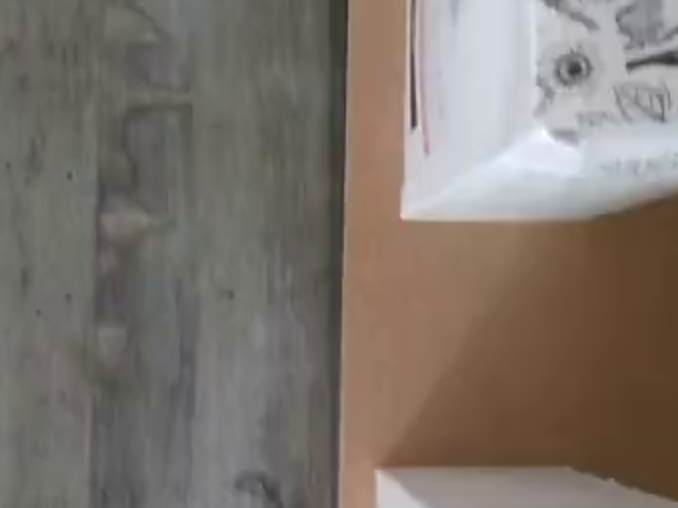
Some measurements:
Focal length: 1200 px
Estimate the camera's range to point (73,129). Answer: It's about 47.7 cm away.
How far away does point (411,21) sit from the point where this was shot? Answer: Approximately 38.2 cm.
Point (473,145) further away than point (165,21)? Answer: No.
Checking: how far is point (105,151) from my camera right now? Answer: Roughly 47.8 cm from the viewpoint.
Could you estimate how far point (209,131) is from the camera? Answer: It's 48.4 cm away.
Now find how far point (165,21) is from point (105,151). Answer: Around 5.9 cm.
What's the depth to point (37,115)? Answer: Roughly 47.6 cm.
